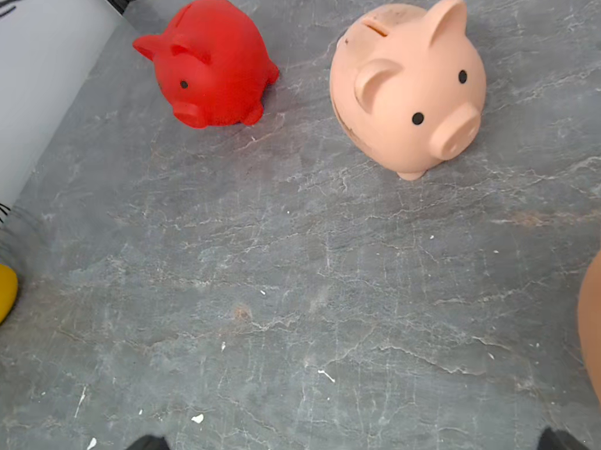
Query: What gripper opening do I need for the peach-tan piggy bank at [405, 70]?
Result: about 0.103 meters
Query: Tell me how far into the scene the peach-tan piggy bank at [405, 70] sits, measured from the camera.
Result: about 0.237 meters
